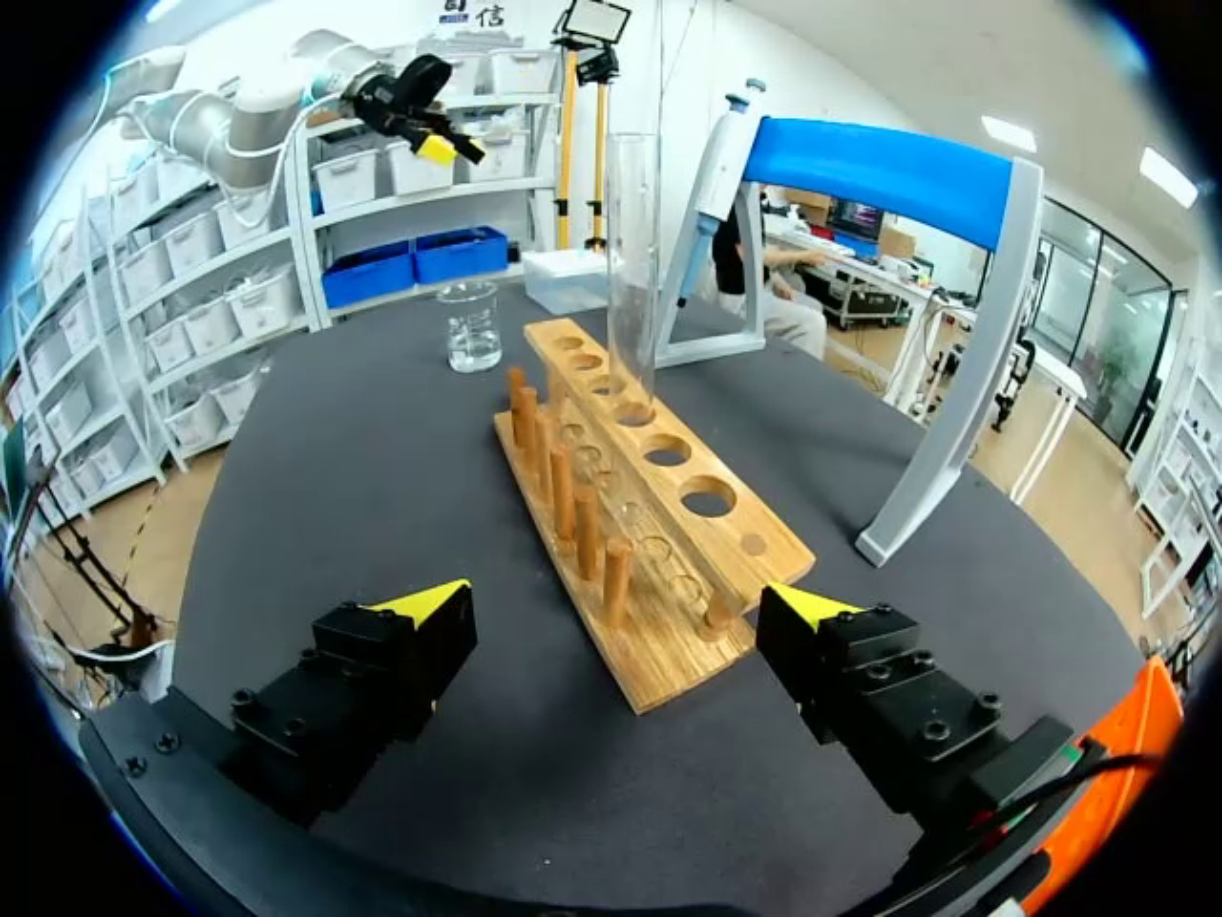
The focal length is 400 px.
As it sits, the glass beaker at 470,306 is 7.9 centimetres tall.
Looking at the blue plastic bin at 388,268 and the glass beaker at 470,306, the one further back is the blue plastic bin.
